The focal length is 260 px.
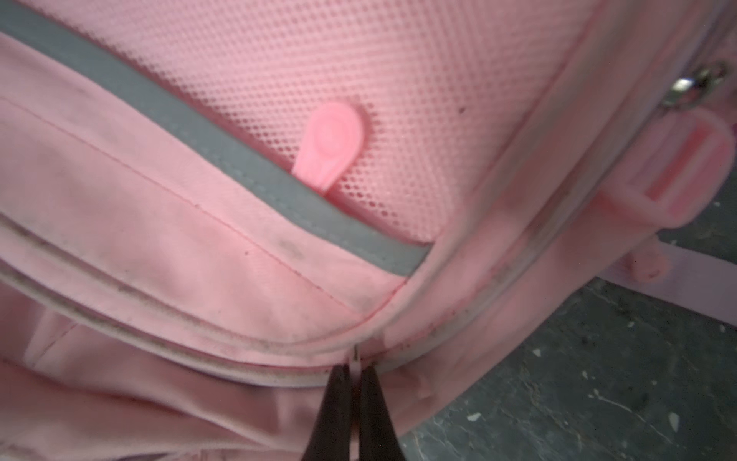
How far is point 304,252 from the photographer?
73mm

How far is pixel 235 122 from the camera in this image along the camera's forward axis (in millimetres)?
63

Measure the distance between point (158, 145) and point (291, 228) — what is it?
4.0 cm

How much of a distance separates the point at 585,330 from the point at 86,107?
21.5 cm

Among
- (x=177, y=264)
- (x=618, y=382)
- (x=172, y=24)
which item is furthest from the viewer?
(x=618, y=382)

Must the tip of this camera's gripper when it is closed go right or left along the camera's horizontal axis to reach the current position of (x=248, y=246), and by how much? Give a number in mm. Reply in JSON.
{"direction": "left", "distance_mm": 30}

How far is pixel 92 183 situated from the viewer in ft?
0.24

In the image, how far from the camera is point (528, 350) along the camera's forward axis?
13.4cm

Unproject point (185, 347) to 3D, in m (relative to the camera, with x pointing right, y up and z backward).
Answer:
(-0.061, -0.040, -0.093)

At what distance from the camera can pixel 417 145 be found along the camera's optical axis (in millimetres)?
57

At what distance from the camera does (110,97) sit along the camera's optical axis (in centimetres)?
6.5

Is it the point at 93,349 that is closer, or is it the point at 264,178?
the point at 264,178

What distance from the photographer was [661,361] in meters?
0.13

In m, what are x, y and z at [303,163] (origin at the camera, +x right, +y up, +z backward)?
(-0.012, 0.015, -0.063)

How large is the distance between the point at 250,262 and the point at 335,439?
1.93 inches

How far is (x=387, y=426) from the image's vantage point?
65mm

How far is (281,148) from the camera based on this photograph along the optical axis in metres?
0.06

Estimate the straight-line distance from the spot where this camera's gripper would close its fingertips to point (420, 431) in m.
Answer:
0.07

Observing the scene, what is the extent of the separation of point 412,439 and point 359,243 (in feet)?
0.41

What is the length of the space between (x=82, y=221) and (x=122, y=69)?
0.141ft

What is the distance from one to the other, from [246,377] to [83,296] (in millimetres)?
59

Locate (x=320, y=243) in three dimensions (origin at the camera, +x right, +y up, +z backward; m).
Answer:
(-0.009, -0.003, -0.070)

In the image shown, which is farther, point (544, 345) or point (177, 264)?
point (544, 345)

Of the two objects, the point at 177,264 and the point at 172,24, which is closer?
the point at 172,24

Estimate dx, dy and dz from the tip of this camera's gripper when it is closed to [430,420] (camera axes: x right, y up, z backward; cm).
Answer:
(4.1, -4.3, -4.1)

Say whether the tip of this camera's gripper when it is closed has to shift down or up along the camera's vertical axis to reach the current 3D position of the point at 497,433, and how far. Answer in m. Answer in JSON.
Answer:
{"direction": "down", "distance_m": 0.049}

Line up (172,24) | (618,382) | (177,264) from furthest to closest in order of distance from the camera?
(618,382)
(177,264)
(172,24)
